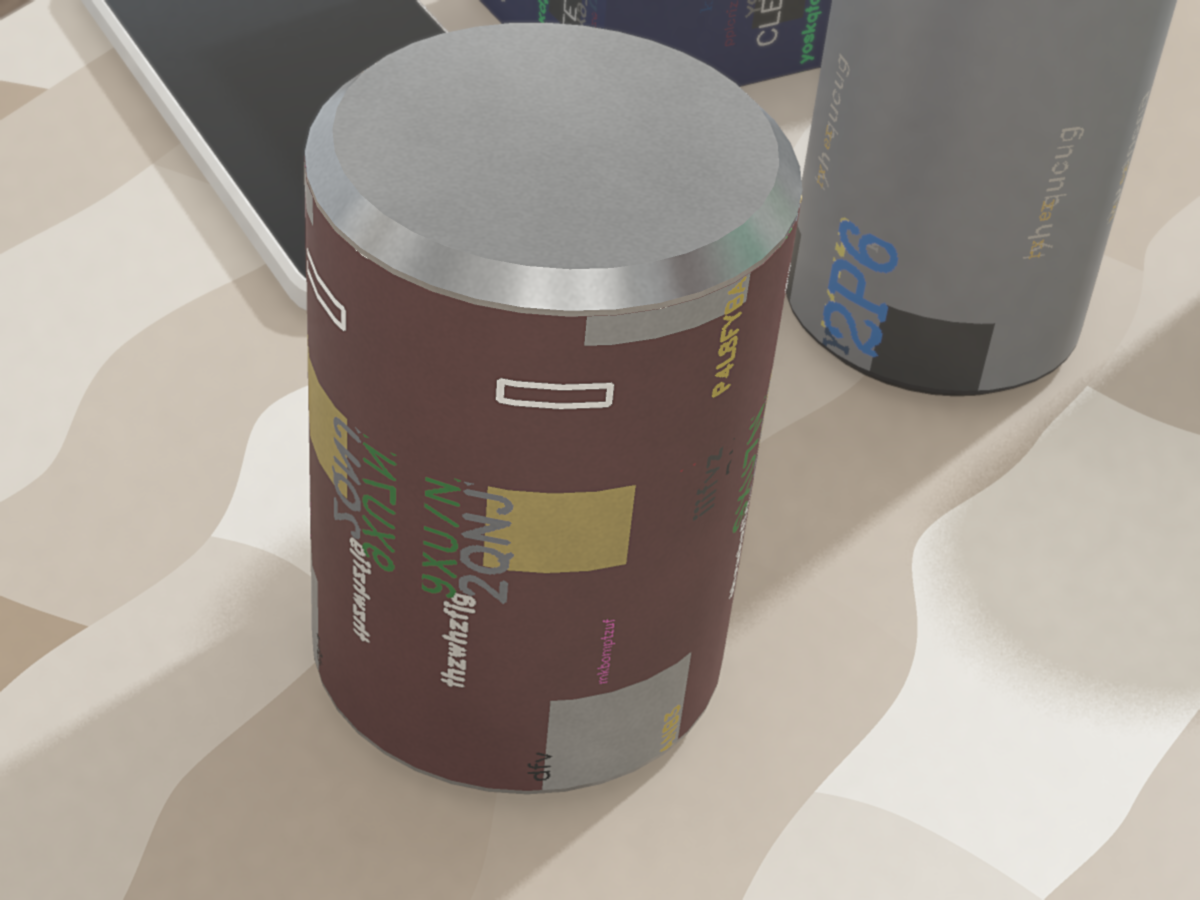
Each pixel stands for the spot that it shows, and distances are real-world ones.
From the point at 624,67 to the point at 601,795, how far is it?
0.123 metres

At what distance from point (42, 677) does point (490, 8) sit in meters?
0.251

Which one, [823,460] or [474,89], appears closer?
[474,89]

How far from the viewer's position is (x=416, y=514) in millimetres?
317

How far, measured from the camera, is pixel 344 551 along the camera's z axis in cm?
33.6

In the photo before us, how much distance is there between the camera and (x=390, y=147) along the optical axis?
0.305m

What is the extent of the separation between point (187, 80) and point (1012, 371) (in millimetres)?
208

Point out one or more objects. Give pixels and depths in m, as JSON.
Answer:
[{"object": "can", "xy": [536, 394], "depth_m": 0.296}]

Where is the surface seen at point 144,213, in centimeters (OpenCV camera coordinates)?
(-10.3, -5.3, 47.6)

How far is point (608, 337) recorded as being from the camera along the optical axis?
0.952 feet

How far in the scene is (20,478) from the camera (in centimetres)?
40.7

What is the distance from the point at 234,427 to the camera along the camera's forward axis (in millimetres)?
423

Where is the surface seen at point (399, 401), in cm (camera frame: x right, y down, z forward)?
(-2.9, -0.7, 30.5)

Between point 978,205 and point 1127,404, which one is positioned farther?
point 1127,404

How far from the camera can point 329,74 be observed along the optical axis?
1.675 feet

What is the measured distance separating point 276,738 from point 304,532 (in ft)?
0.169

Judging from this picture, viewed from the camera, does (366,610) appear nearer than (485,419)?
No

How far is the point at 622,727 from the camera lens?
34.8 cm
